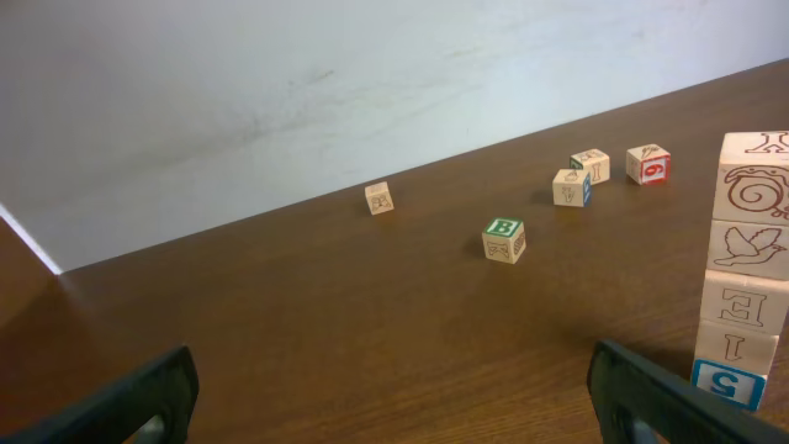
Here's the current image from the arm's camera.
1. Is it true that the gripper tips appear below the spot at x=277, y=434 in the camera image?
No.
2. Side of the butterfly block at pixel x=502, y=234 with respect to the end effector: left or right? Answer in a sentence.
In this image, the butterfly block at pixel x=502, y=234 sits on the gripper's right.
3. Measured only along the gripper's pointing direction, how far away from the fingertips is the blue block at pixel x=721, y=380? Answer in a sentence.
Depth-wise, along the approach, the blue block at pixel x=721, y=380 lies in front of the fingers by 9 cm.
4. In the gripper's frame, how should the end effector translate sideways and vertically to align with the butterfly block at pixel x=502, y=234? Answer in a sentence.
To line the gripper up with the butterfly block at pixel x=502, y=234 in its own frame, it should move 10 cm to the right and 10 cm down.
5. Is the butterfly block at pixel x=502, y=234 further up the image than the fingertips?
Yes.
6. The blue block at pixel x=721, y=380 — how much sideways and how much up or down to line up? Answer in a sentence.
The planar move that aligns the end effector with the blue block at pixel x=721, y=380 is 18 cm to the right and 10 cm down.
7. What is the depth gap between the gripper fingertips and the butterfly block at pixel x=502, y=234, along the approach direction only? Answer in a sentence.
Ignoring sideways offset, the butterfly block at pixel x=502, y=234 is ahead of the fingertips along the tool axis by 26 cm.
